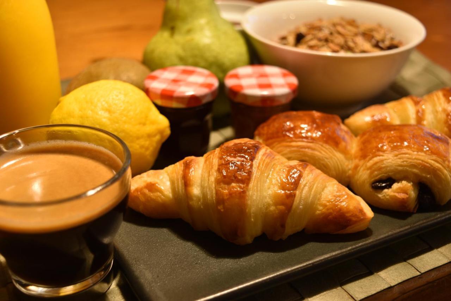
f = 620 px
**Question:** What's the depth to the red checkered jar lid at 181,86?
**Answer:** The depth is 16.4 inches.

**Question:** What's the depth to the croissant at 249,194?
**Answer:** The depth is 13.7 inches.

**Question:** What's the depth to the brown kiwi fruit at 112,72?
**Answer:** The depth is 17.3 inches.

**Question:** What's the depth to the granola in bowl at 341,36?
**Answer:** The depth is 19.4 inches.

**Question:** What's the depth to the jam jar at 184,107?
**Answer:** The depth is 16.3 inches.

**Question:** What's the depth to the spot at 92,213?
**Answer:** The depth is 12.1 inches.

